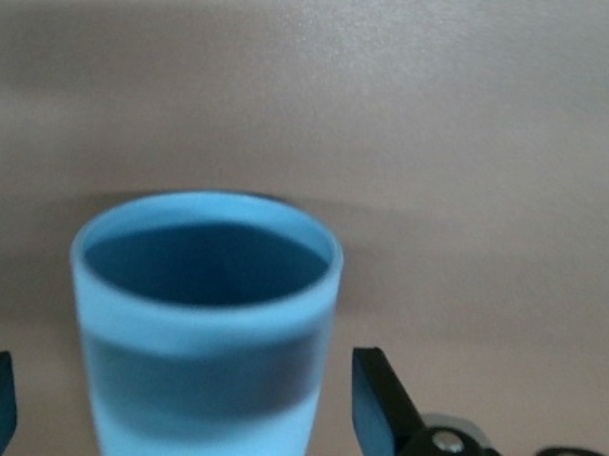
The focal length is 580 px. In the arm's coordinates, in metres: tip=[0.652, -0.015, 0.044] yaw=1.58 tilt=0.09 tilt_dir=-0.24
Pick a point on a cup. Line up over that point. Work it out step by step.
Cup: pixel (207, 388)
Going straight down, the gripper lands at: (184, 360)
Offset right in the picture ≈ 0.006 m
Offset up in the picture ≈ -0.004 m
Picture right, in the arm's axes = (cos(yaw), sin(yaw)) = (cos(1.58), sin(1.58)) = (-0.009, 1.000)
Picture up, in the arm's axes = (-sin(yaw), cos(yaw)) = (-1.000, -0.009)
Move = offset right × picture right + offset up × picture up = 0.006 × (-0.009, 1.000) + (-0.004) × (-1.000, -0.009) = (0.004, 0.006) m
Goal = tip + move = (0.652, -0.015) + (0.004, 0.006) = (0.656, -0.009) m
Length of the move = √(0.004² + 0.006²) = 0.007 m
Lined up before moving (within 0.02 m)? 0.007 < 0.02, so yes
